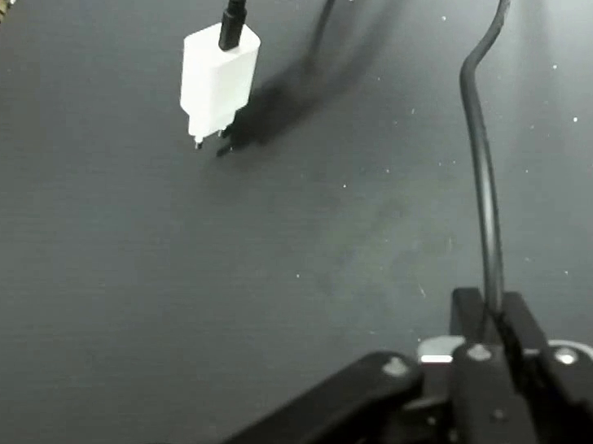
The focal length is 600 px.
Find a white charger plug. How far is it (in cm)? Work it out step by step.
Position in the image: (217, 69)
Edges: (182, 83), (250, 87)
Size in the image = √((250 - 182)² + (87 - 83)²) = 68 px
Real size ≈ 3.9 cm
Distance = focal length × real size / size in the image = 600 × 3.9 / 68 = 34.4 cm
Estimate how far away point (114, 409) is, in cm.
43.9
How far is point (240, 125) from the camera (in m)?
0.389
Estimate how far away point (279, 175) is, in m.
0.381
